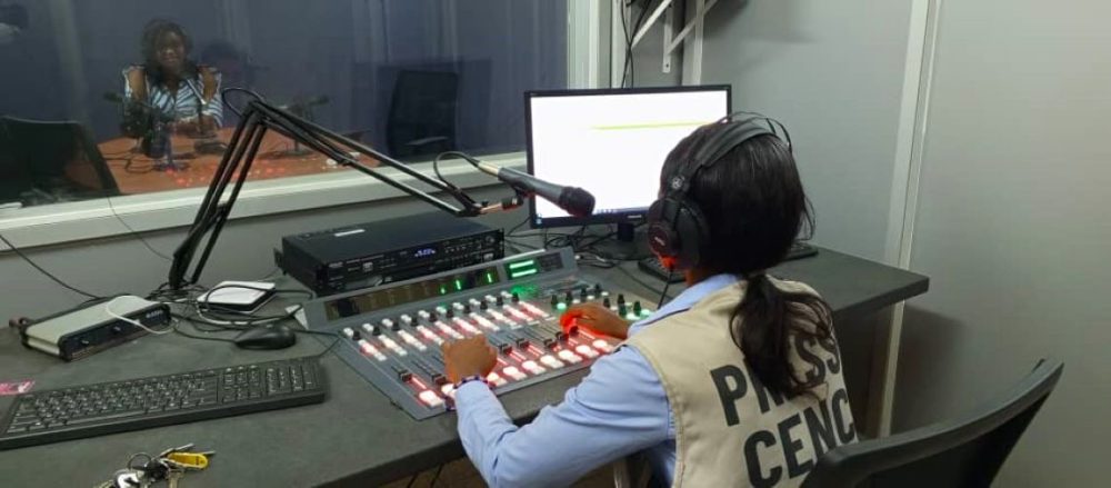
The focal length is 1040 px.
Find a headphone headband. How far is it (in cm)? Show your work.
Pixel: (683, 212)
Endpoints: (658, 255), (752, 112)
Size in the image = √((752 - 658)² + (255 - 112)²) = 171 px
True size ≈ 22.6 cm
Depth = focal length × true size / size in the image = 1040 × 22.6 / 171 = 137.5 cm
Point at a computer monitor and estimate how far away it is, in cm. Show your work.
Pixel: (611, 146)
Endpoints: (538, 177), (729, 92)
Size in the image = √((729 - 538)² + (177 - 92)²) = 209 px
True size ≈ 44.5 cm
Depth = focal length × true size / size in the image = 1040 × 44.5 / 209 = 221.4 cm
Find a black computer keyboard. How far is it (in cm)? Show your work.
Pixel: (679, 277)
Endpoints: (641, 270), (817, 250)
Size in the image = √((817 - 641)² + (270 - 250)²) = 177 px
True size ≈ 36.8 cm
Depth = focal length × true size / size in the image = 1040 × 36.8 / 177 = 216.2 cm
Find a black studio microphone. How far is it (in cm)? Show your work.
Pixel: (544, 189)
Endpoints: (477, 163), (593, 208)
Size in the image = √((593 - 477)² + (208 - 163)²) = 124 px
True size ≈ 19.4 cm
Depth = focal length × true size / size in the image = 1040 × 19.4 / 124 = 162.7 cm
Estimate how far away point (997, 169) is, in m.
2.103
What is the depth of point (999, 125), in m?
2.080
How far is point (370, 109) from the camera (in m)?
2.500
